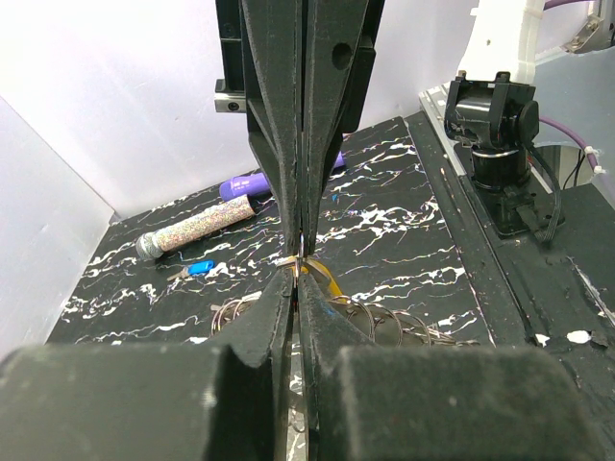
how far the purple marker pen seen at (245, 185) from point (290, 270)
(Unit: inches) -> It's about 21.4 inches.
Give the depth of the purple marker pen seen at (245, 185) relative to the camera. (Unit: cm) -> About 67.8 centimeters.
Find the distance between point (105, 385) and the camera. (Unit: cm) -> I'd say 3.1 centimeters.
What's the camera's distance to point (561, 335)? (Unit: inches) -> Maybe 13.5 inches.
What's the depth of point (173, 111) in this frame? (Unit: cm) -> About 73.0 centimeters from the camera.
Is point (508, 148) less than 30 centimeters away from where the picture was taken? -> No
